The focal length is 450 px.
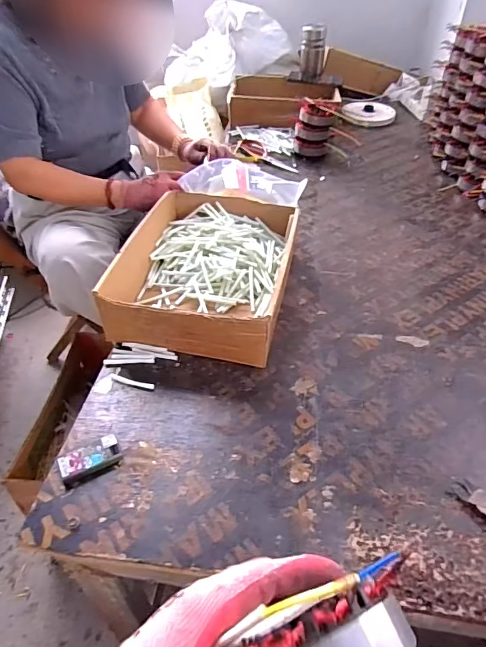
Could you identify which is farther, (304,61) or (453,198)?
(304,61)

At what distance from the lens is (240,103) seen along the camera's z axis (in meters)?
1.21

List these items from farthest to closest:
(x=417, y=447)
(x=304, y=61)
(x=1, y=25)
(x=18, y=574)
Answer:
(x=304, y=61), (x=18, y=574), (x=1, y=25), (x=417, y=447)

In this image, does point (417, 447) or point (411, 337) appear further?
point (411, 337)

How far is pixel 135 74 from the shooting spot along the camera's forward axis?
104.2cm

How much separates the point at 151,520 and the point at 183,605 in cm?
25.9

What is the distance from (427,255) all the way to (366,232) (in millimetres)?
123

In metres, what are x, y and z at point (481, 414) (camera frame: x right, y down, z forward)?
(0.304, 0.116, 0.573)

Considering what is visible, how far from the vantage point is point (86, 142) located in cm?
101.4

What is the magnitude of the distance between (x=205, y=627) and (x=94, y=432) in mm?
367

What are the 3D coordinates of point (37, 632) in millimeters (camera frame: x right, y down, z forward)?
(-408, 614, 890)

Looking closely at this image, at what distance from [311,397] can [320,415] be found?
0.097ft

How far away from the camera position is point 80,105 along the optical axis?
969 mm

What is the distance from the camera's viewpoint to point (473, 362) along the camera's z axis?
2.080 ft

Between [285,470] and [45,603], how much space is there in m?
0.73

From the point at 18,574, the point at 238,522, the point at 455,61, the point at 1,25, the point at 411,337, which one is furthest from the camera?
the point at 455,61

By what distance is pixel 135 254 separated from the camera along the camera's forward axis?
2.272 ft

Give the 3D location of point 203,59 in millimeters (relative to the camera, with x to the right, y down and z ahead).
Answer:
(-129, -863, 1473)

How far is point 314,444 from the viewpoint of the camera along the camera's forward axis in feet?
1.75

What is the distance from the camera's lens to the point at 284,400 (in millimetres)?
579

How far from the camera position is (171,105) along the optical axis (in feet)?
4.27

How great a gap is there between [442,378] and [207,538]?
1.233 ft

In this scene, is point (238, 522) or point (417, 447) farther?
point (417, 447)
